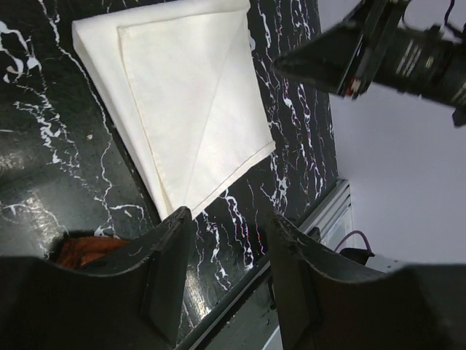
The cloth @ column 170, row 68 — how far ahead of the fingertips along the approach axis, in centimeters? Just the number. 22.9
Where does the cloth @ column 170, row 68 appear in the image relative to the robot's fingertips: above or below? above
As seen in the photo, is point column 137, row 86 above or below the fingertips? above
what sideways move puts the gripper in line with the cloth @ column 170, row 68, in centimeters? 7.4 left
